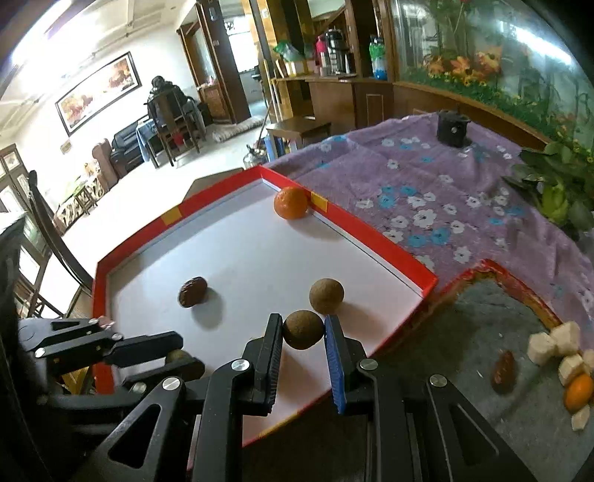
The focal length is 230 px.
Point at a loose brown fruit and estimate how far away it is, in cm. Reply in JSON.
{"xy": [327, 296], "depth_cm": 15.0}
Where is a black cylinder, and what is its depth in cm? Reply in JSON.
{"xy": [451, 128], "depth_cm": 28.8}
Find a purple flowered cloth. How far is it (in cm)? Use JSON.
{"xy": [427, 193], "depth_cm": 23.8}
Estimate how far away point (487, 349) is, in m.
0.119
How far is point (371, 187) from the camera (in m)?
0.259
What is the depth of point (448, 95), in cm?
73.2
